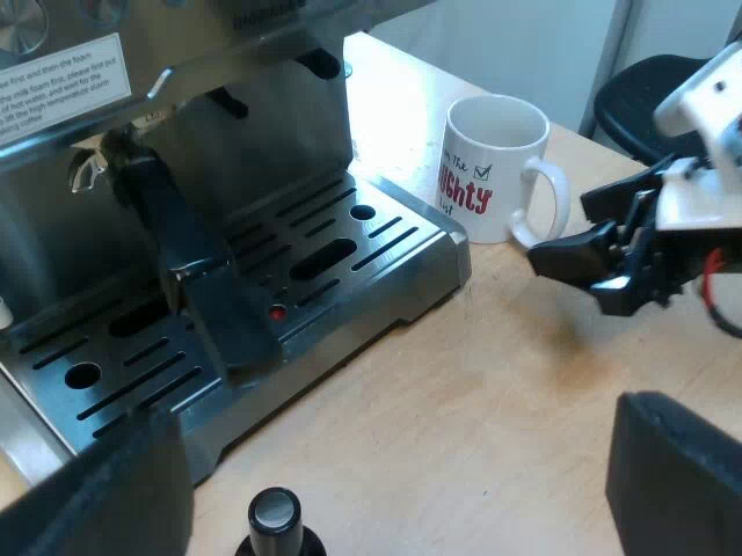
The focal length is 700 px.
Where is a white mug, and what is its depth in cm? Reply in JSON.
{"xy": [493, 168], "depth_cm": 52.8}
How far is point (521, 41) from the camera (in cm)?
144.7
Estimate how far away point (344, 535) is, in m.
0.394
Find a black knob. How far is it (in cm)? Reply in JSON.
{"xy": [274, 516], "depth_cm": 32.6}
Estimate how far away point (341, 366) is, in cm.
47.9
